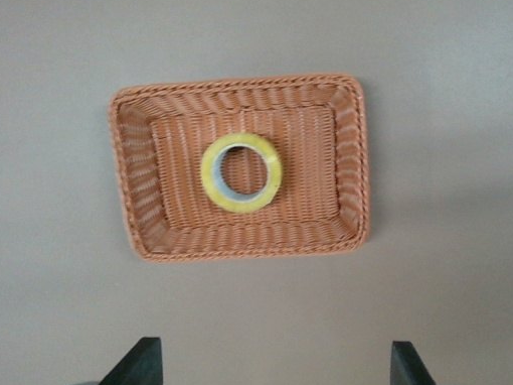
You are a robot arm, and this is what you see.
1. A tally swapped the sizes of the two items. Which item, the basket at 311,115 or the tape, did it record as the small one?
the basket
2. Suppose the robot's fingers can barely span the basket at 311,115. Would they span the tape?
yes
